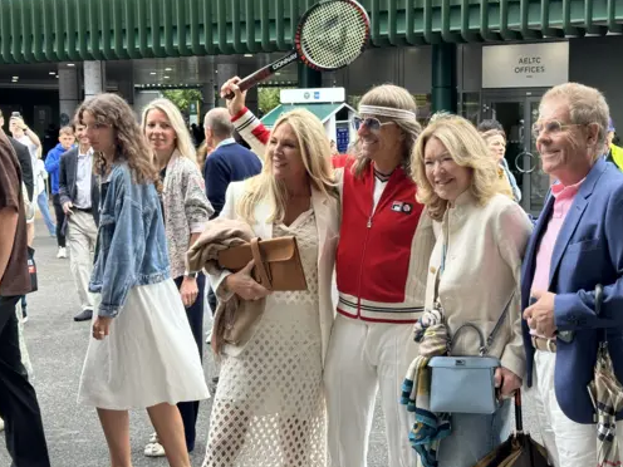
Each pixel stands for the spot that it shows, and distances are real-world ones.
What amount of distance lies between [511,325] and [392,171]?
34.0 inches

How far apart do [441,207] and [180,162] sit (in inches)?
96.4

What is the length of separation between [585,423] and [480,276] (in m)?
0.66

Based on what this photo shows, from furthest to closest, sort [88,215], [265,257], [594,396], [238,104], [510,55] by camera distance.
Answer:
[510,55]
[88,215]
[238,104]
[265,257]
[594,396]

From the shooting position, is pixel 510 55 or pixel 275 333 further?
pixel 510 55

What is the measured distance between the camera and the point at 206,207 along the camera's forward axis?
591cm

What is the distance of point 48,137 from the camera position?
38.1 metres

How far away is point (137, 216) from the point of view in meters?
4.99

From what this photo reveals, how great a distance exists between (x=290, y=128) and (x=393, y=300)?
85 cm

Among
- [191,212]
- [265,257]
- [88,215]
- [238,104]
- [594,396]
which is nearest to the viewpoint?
[594,396]

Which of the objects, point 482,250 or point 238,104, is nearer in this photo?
point 482,250

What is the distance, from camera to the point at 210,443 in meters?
4.21

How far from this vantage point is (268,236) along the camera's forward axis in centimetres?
421

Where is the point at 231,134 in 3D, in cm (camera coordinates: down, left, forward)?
(-80, 65, 798)

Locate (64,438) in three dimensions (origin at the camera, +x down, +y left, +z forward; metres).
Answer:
(1.33, 1.60, 6.44)

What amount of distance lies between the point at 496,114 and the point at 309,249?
1991cm

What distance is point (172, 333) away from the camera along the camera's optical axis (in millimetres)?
5192

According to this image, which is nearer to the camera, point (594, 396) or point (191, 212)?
point (594, 396)

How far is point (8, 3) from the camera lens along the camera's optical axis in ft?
91.9

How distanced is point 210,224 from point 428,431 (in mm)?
1290

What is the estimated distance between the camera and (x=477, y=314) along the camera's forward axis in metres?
3.67

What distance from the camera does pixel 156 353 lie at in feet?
16.8

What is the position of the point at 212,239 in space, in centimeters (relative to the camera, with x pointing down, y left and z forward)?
(2, 41, 410)
